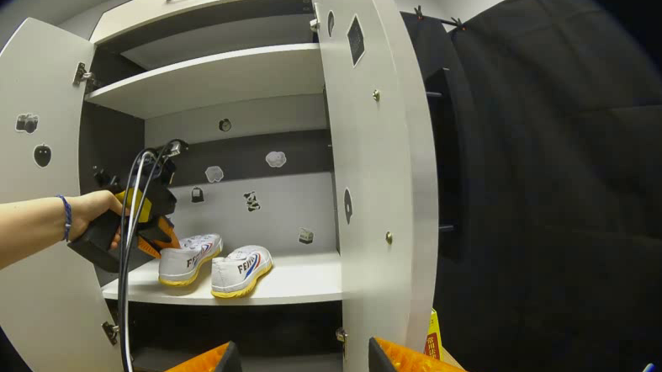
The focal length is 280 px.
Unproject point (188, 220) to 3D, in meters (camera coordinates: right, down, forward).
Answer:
(-0.346, 0.088, 0.585)

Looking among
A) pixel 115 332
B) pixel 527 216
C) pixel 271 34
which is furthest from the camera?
pixel 527 216

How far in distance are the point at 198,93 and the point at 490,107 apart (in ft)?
2.855

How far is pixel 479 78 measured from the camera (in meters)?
0.787

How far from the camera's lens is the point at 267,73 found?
0.468m

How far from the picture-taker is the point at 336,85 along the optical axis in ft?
0.940

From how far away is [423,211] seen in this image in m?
0.121

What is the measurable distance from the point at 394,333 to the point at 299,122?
0.560 metres

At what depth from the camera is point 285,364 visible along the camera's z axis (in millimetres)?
406

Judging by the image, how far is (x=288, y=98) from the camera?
61.4 centimetres

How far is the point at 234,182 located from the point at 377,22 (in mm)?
545

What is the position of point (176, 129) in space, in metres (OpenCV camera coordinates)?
(-0.380, -0.175, 0.582)

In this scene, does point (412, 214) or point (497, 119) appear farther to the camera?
point (497, 119)

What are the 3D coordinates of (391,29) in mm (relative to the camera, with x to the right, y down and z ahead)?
(35, -96, 119)

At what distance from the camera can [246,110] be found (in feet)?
1.980

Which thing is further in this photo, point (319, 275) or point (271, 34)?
point (271, 34)

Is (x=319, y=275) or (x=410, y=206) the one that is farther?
(x=319, y=275)

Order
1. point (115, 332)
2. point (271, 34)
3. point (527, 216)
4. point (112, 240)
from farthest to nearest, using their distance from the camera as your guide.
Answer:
point (527, 216)
point (271, 34)
point (115, 332)
point (112, 240)

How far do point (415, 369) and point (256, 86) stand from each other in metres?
0.585

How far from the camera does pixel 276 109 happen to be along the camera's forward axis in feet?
2.003

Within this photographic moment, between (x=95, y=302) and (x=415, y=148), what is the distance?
0.565 meters

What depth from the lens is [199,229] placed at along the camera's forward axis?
58.8 cm

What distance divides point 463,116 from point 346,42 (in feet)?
2.511
